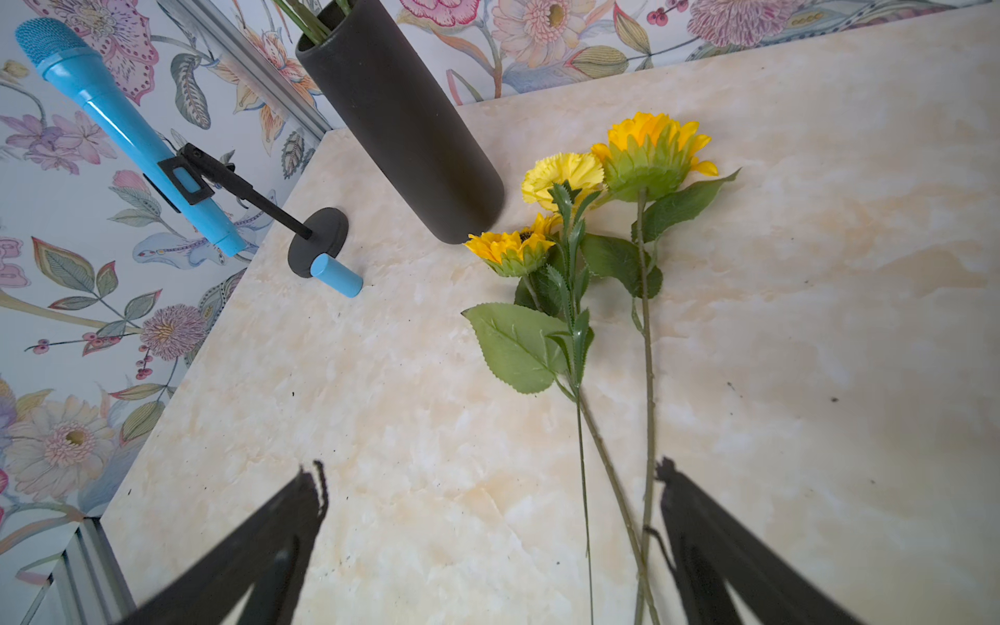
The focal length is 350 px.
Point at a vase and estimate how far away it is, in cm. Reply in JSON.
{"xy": [366, 68], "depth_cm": 24.8}
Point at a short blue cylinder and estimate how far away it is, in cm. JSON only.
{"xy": [328, 270], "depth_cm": 41.4}
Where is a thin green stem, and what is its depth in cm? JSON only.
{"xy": [640, 204], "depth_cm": 28.6}
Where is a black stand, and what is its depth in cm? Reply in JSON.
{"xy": [321, 235], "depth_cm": 52.4}
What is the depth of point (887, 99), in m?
0.257
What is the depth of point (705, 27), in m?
0.348
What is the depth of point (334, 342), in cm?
43.5
